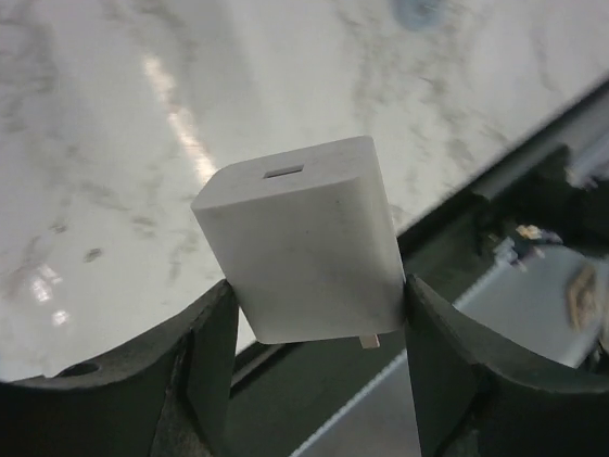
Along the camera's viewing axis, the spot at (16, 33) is 214mm out.
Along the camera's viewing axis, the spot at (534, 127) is 511mm out.
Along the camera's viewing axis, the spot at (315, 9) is 298mm out.
